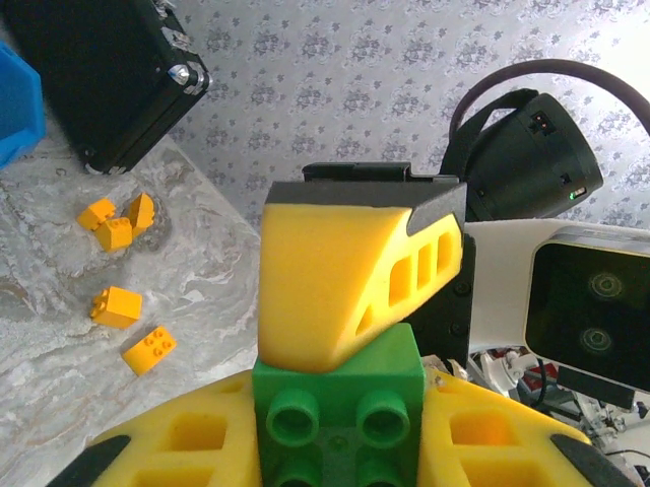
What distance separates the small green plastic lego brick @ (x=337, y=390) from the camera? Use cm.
It's 7.0cm away.
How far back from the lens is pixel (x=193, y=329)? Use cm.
About 54.6cm.
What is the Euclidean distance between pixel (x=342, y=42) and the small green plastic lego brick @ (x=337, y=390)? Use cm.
70.0cm
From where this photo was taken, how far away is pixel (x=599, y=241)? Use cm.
That's 12.6cm.
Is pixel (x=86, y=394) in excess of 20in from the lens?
No
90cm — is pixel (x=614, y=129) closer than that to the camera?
Yes
